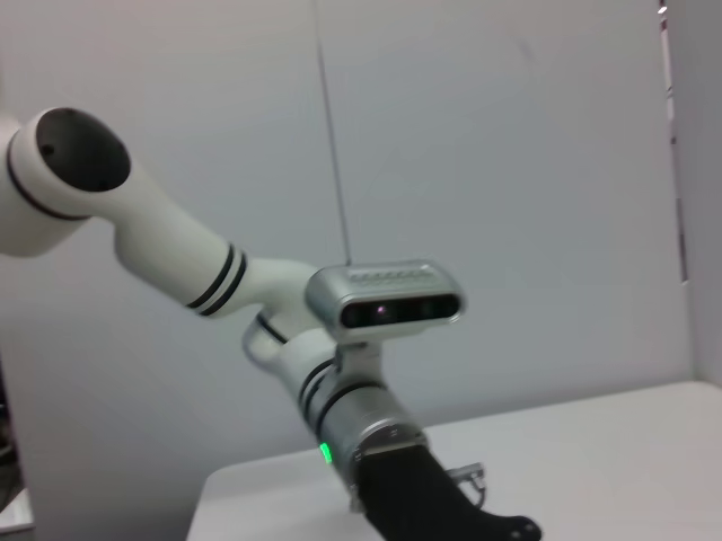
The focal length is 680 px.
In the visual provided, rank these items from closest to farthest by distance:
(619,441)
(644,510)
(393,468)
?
(393,468)
(644,510)
(619,441)

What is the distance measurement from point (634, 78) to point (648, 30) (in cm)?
6.0

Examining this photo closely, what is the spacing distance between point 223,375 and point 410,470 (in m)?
0.454

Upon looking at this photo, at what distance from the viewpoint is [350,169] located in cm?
84.6

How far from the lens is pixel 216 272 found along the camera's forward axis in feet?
1.767

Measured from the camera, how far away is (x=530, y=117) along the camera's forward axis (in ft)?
2.853

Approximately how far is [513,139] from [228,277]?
1.550ft

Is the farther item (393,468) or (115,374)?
(115,374)

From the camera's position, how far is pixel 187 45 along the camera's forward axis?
0.798m

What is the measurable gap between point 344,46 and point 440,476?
549 millimetres

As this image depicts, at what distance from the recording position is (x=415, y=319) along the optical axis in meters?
0.490

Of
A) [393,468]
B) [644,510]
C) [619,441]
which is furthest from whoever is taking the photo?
[619,441]

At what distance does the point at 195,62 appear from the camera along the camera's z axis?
802mm

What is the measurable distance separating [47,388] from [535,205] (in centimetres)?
65.0

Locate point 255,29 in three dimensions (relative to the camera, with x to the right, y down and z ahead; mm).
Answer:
(-132, -284, 805)

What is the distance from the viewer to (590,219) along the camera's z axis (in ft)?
2.960

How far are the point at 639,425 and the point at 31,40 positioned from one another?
838 mm

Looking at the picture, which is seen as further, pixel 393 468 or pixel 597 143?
pixel 597 143

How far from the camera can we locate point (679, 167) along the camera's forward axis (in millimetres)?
905

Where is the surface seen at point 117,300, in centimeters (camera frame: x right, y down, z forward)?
(-30.4, 3.4, 83.4)

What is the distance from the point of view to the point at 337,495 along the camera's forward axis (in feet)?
2.478

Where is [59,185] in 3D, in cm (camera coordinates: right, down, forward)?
(-20.5, -5.7, 45.6)

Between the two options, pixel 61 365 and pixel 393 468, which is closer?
pixel 393 468
